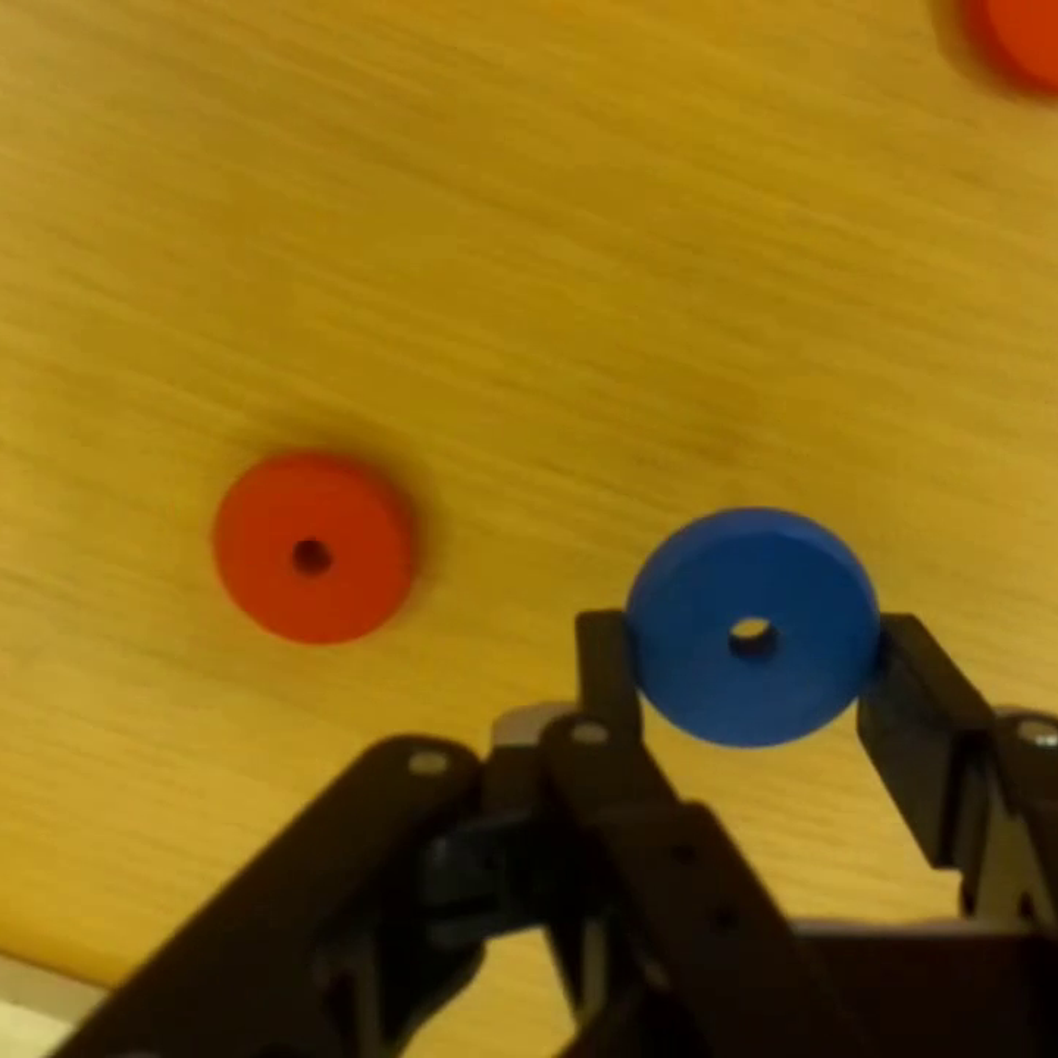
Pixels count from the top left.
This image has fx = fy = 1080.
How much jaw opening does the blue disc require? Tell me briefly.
1.4 inches
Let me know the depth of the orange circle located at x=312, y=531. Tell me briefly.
Around 7.6 inches.
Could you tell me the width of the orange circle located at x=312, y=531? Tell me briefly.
Looks like 1.4 inches.
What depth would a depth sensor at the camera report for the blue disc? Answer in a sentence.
The blue disc sits about 6.1 inches away.
